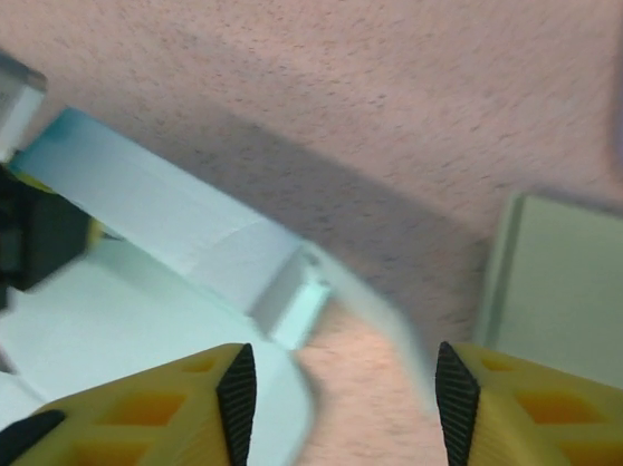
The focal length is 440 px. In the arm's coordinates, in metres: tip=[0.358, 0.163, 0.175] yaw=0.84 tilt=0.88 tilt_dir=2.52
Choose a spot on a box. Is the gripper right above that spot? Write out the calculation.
Box: at (194, 227)
Going straight down, the gripper lands at: (385, 383)
Error right in the picture ≈ -0.073 m
Error up in the picture ≈ 0.061 m
Picture right, in the arm's axes = (cos(yaw), sin(yaw)) = (cos(0.84), sin(0.84)) = (0.667, 0.745)
Picture up, in the arm's axes = (-sin(yaw), cos(yaw)) = (-0.745, 0.667)
Move = error right * picture right + error up * picture up = -0.073 * (0.667, 0.745) + 0.061 * (-0.745, 0.667) = (-0.094, -0.014) m
Goal = tip + move = (0.358, 0.163) + (-0.094, -0.014) = (0.264, 0.149) m
Length of the move = sqrt((-0.094)^2 + (-0.014)^2) = 0.095 m
Lined up (within 0.02 m)? 0.095 >= 0.02, so no
